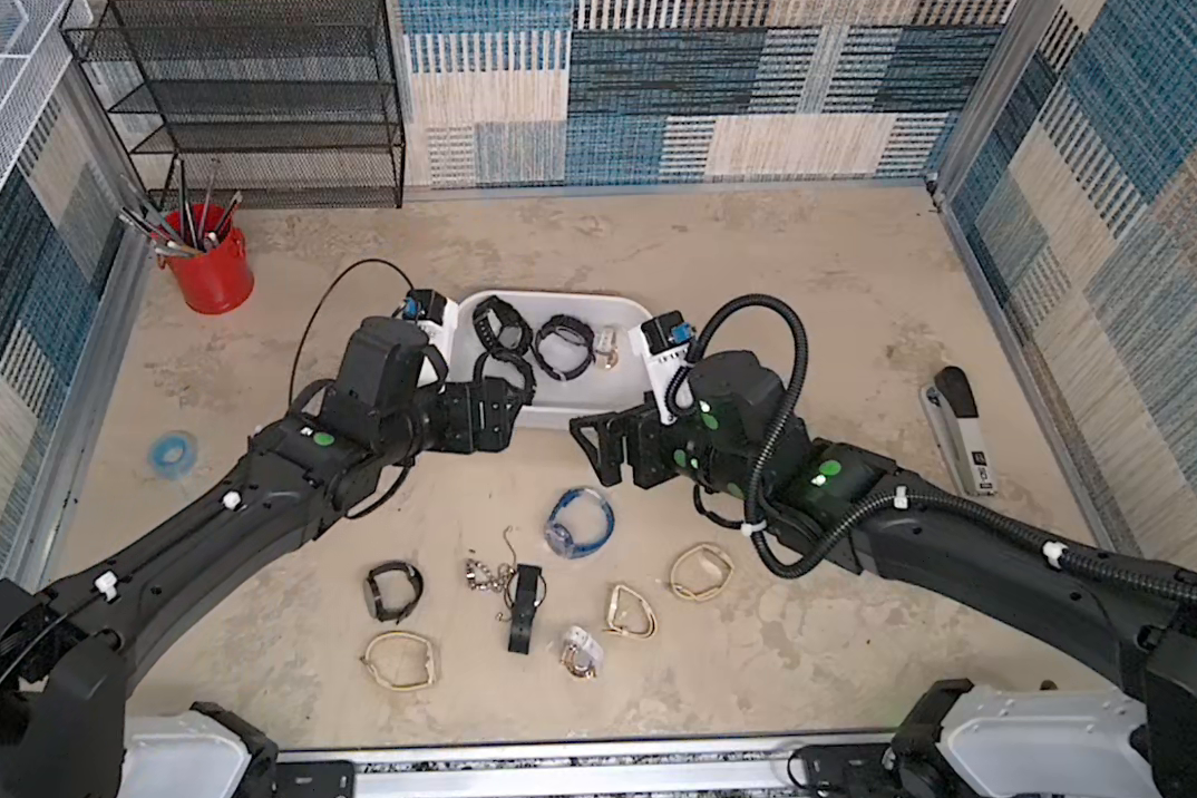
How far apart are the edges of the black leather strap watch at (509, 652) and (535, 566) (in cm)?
8.9
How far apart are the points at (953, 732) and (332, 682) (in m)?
0.540
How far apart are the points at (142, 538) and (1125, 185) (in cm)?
100.2
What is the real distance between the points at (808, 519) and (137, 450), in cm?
73.8
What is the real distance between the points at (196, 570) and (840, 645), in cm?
64.8
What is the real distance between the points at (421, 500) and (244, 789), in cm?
34.4
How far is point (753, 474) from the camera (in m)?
0.618
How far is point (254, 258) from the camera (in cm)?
116.7
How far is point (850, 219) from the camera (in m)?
1.210
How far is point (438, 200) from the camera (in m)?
1.245
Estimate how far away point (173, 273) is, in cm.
106.2
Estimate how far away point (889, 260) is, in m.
1.150
